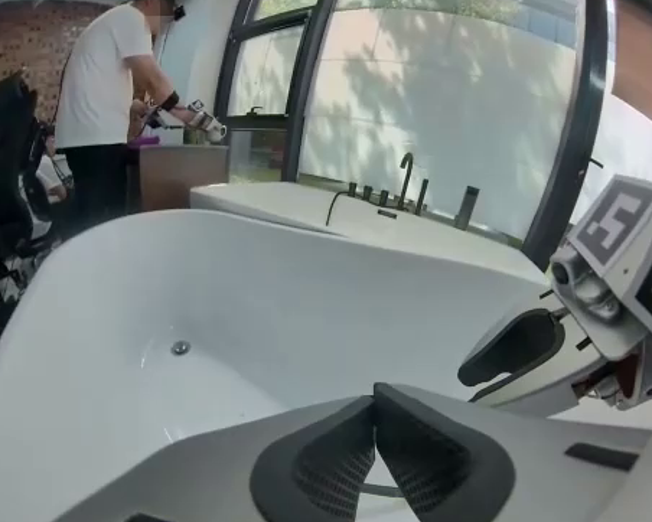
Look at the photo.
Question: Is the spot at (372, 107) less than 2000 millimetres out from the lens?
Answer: yes

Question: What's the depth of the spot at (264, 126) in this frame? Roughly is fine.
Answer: 1466 millimetres

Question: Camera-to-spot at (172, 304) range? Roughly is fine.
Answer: 686 millimetres

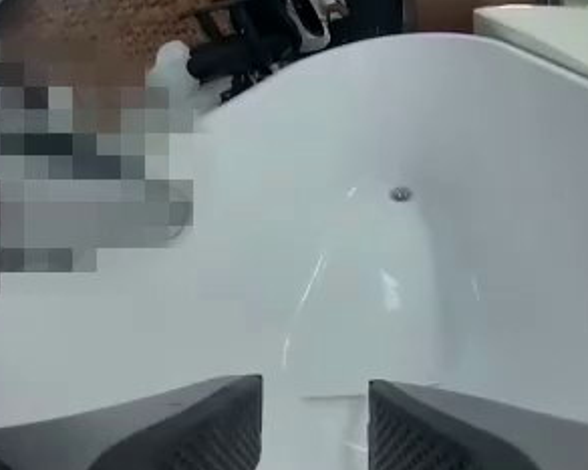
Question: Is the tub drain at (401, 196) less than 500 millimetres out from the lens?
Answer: no

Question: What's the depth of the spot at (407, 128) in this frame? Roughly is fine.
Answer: 803 millimetres

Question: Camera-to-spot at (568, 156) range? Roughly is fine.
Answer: 302 millimetres

